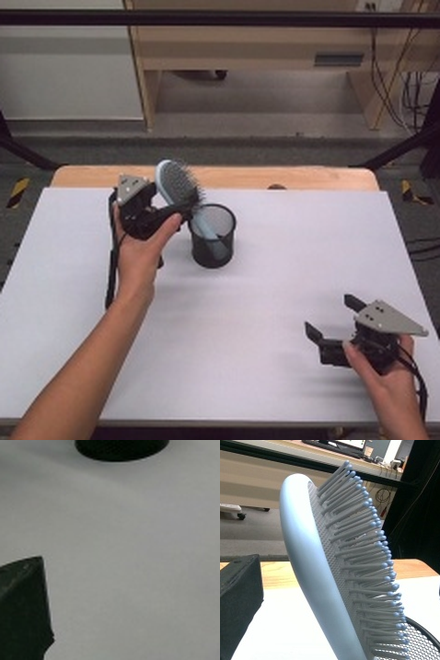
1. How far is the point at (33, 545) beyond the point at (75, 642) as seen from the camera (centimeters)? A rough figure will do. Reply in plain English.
6 centimeters behind.
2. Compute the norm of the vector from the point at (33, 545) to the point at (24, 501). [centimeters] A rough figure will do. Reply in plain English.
Around 5 centimeters.
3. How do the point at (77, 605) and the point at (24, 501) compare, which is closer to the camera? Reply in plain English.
It's the point at (77, 605).
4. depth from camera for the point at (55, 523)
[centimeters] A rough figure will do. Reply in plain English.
Close to 25 centimeters.
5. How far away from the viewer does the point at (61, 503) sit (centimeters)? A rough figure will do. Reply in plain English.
Roughly 27 centimeters.
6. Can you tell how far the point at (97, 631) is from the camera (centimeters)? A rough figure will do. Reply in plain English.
Maybe 18 centimeters.
